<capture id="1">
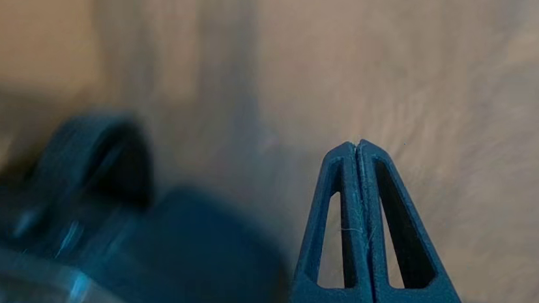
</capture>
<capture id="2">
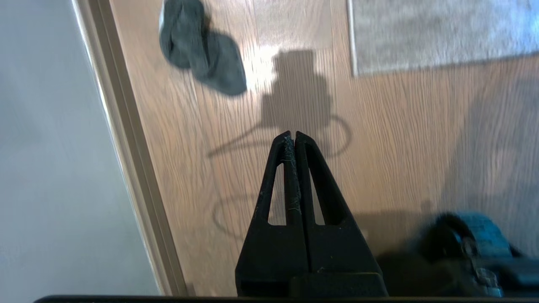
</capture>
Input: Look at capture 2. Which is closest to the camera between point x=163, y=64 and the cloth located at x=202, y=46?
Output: The cloth located at x=202, y=46, I think.
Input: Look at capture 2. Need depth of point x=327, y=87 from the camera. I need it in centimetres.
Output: It's about 49.4 cm away.
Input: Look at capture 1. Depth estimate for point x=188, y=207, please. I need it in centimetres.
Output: 52.5 cm, roughly.
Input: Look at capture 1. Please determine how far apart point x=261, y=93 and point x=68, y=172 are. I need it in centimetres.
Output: Just about 21.3 cm.
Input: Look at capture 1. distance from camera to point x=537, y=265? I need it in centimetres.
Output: Its depth is about 47.1 cm.
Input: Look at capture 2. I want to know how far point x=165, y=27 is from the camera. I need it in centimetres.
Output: It's roughly 41.1 cm from the lens.
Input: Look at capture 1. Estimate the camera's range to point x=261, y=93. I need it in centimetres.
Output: Roughly 47.2 cm.
